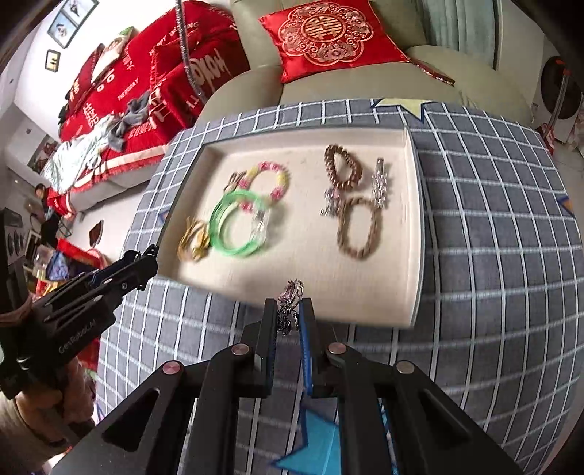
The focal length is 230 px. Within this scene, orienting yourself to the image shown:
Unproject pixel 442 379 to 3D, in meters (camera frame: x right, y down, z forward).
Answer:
(0.137, 0.113, 0.136)

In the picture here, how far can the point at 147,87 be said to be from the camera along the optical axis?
0.999 metres

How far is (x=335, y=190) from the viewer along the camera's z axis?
0.224 metres

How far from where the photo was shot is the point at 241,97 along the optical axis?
519mm

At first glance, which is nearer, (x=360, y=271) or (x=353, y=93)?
(x=360, y=271)

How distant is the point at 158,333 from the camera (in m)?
0.251

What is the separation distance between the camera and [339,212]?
0.721 feet

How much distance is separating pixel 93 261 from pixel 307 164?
0.986 meters

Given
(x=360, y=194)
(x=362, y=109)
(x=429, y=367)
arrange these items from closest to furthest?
(x=429, y=367) < (x=360, y=194) < (x=362, y=109)

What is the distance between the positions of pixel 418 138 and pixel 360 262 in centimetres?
18.9

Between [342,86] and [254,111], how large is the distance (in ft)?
0.947

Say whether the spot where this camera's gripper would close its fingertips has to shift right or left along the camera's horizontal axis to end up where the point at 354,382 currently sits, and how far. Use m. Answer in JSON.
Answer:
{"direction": "right", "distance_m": 0.019}

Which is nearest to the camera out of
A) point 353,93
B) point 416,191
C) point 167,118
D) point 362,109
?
point 416,191

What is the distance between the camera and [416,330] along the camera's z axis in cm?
16.2

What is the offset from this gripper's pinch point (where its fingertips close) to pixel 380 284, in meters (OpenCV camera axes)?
(0.083, -0.005, 0.057)

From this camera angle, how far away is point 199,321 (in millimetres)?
236

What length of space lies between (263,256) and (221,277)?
0.183 feet

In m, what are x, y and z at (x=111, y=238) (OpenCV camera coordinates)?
(-1.385, -0.092, 1.393)

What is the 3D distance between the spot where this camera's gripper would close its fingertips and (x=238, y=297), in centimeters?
11.2

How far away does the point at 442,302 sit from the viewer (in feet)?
0.530

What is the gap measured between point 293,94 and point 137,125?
907 millimetres

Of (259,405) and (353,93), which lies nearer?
(259,405)

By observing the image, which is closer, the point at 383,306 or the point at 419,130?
the point at 383,306

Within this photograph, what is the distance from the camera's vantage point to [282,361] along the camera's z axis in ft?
0.627

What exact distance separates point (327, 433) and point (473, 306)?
0.578 feet

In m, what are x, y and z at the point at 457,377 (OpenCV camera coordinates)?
(0.151, 0.113, 0.130)

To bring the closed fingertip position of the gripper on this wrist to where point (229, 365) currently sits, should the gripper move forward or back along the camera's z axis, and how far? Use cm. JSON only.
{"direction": "back", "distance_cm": 6.4}
